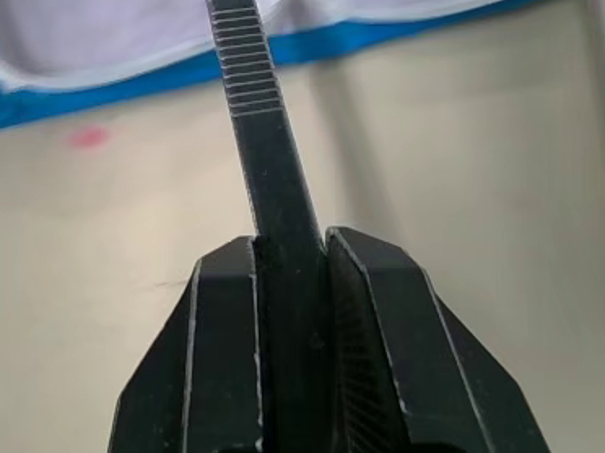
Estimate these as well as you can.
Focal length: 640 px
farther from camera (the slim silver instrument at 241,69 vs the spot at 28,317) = spot at 28,317
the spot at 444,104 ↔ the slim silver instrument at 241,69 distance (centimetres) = 9.5
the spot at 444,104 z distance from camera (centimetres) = 18.6
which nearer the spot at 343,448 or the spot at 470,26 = spot at 343,448
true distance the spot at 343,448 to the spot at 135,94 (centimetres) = 11.0
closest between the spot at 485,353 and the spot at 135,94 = spot at 485,353
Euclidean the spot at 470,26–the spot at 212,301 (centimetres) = 15.1
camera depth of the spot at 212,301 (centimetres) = 7.2
